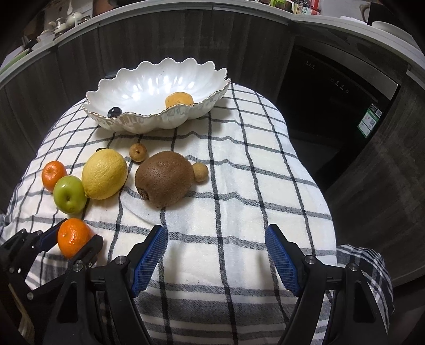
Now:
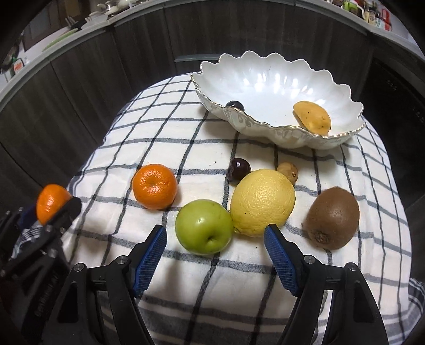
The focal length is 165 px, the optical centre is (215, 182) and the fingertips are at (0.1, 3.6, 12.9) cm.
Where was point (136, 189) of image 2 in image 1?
[43, 179]
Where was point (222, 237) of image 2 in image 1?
[73, 197]
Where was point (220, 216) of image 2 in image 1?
[71, 183]
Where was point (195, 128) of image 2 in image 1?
[89, 134]
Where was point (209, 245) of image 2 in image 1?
[68, 204]
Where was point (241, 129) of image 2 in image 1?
[112, 128]
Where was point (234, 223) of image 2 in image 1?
[83, 188]
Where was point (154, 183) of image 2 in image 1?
[51, 172]
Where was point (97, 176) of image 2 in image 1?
[30, 180]
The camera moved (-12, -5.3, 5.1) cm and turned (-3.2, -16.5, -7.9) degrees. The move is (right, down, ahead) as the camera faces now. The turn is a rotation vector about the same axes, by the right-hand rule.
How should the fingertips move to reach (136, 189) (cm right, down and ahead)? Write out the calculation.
In image 1: (43, 179)
Lens distortion: too large to triangulate
Depth ≈ 14.7 cm
Right of the camera ≈ -7.7 cm
Down from the camera ≈ 0.7 cm
From the fingertips = (right, down, depth) - fingertips = (-7.7, 0.7, 14.7) - (0.1, 3.6, 12.9) = (-7.8, -2.9, 1.8) cm
Between the fingers? no
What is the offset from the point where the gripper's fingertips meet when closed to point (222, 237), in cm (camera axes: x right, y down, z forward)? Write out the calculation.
In image 1: (73, 197)
Lens distortion: too large to triangulate
Depth ≈ 12.2 cm
Right of the camera ≈ 0.5 cm
Down from the camera ≈ 4.3 cm
From the fingertips = (right, down, depth) - fingertips = (0.5, 4.3, 12.2) - (0.1, 3.6, 12.9) = (0.4, 0.7, -0.7) cm
Between the fingers? yes
